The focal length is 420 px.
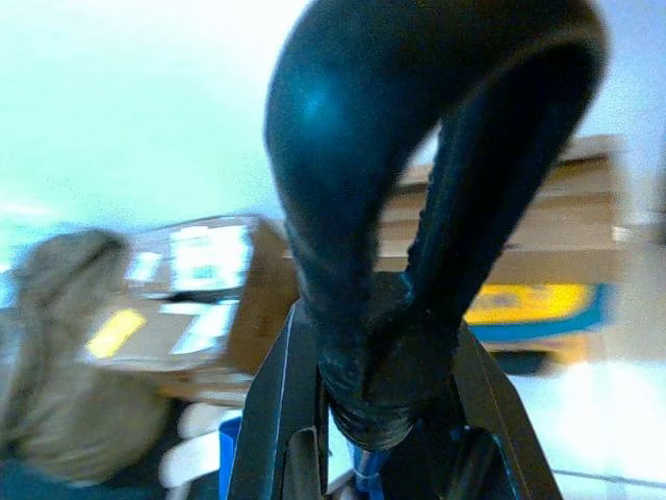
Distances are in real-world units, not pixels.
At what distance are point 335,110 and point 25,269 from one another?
106.5 cm

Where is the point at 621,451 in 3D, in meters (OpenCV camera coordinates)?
(0.446, 0.313, 0.648)

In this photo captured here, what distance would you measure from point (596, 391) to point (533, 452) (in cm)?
77.9

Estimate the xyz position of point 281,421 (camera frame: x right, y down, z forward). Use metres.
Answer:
(-0.008, 0.027, 0.065)

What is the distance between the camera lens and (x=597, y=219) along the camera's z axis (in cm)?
46.8

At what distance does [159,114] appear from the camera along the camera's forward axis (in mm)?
627

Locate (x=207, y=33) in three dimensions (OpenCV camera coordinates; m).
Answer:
(-0.145, -0.249, 0.490)

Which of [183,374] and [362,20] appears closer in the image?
[362,20]

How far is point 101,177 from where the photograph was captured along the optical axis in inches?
32.32

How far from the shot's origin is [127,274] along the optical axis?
0.95 m

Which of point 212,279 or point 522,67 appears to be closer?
point 522,67

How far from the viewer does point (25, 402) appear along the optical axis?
0.85m

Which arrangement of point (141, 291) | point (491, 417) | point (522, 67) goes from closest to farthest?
point (522, 67) → point (491, 417) → point (141, 291)

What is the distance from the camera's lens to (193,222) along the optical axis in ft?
3.02

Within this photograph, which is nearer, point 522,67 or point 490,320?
point 522,67

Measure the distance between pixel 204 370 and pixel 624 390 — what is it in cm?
71.1

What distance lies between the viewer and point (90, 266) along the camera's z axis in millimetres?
975

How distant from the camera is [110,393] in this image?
93.1 centimetres

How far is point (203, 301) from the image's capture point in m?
0.87

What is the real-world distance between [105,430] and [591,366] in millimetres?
991

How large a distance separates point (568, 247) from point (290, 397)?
0.48 metres

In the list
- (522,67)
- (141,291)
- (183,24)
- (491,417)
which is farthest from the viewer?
(141,291)

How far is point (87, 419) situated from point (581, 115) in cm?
108.8
